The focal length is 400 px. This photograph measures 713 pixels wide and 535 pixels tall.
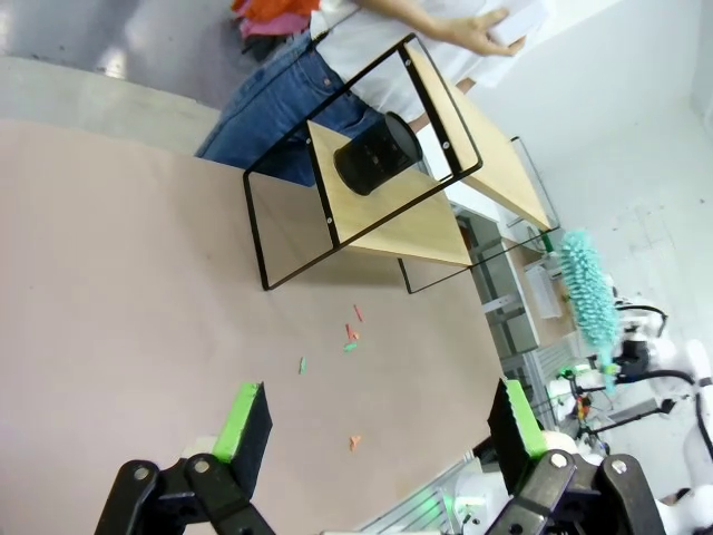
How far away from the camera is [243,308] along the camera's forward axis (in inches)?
22.59

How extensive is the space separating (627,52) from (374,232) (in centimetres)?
323.1

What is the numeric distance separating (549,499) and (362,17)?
0.77 m

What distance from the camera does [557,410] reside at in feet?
5.30

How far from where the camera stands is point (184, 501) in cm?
8.7

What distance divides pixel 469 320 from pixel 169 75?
1.88 meters

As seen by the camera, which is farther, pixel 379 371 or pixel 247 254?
pixel 379 371

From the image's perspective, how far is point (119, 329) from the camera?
413mm

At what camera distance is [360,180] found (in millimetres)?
563

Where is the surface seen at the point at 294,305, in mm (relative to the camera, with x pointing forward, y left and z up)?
(657, 116, -29)

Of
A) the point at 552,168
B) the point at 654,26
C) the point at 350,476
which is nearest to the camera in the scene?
the point at 350,476

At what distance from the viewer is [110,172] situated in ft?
1.55

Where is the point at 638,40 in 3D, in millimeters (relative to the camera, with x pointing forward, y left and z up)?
(2175, -2152, 1944)

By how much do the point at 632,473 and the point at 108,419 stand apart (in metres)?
0.46

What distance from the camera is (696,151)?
2784mm

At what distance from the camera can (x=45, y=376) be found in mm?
319

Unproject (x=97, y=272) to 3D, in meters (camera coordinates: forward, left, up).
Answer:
(0.414, 0.324, 0.020)

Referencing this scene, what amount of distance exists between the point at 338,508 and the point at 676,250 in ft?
12.41

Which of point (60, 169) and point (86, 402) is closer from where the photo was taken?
point (86, 402)

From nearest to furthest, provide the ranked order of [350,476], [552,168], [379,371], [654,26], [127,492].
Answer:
1. [127,492]
2. [350,476]
3. [379,371]
4. [654,26]
5. [552,168]

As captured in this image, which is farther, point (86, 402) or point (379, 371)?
point (379, 371)

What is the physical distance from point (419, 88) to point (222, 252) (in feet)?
1.20

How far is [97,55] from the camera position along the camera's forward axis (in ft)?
4.51
